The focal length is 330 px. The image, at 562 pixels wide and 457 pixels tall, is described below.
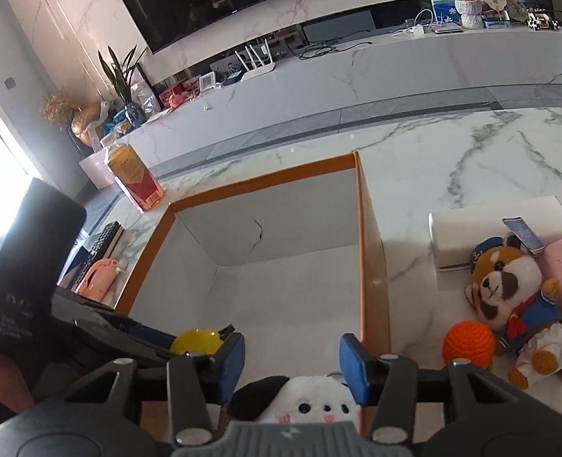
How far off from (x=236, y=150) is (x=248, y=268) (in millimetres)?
1503

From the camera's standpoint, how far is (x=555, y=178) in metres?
0.321

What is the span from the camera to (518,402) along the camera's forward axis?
0.053 metres

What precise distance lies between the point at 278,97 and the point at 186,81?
73.2 cm

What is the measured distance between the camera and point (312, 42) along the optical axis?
1.774 metres

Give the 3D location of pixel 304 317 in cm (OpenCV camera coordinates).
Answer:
(2.3, 8.8, 32.6)

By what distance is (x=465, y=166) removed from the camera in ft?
1.320

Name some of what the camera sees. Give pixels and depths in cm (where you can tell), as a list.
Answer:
- red-panda plush (512, 300): 19.8 cm
- keyboard (97, 246): 60.5 cm
- white case (499, 229)
- orange crocheted ball (470, 344): 19.8 cm
- yellow-red carton (134, 175): 63.7 cm

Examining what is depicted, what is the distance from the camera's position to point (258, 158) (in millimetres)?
633

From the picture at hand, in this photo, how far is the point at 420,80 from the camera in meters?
1.493

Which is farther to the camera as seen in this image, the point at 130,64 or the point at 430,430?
the point at 130,64

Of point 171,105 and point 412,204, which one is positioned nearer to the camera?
point 412,204

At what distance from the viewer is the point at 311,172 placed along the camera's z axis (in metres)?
0.314

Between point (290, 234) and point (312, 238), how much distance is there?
0.079ft

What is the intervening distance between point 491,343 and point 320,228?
213 millimetres

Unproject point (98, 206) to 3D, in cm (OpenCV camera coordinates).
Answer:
(-136.4, -19.5, 224.0)

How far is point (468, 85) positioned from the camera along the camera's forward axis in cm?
142.5

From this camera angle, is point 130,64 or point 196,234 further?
point 130,64
